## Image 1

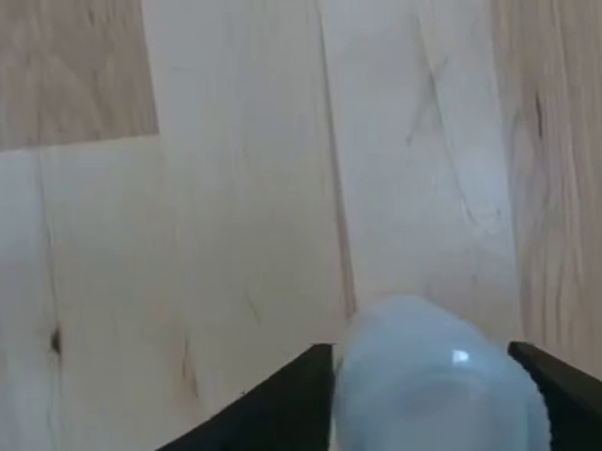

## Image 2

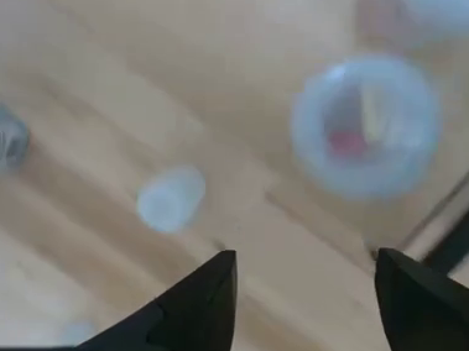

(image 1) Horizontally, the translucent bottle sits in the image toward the right.
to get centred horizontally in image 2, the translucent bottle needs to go left.
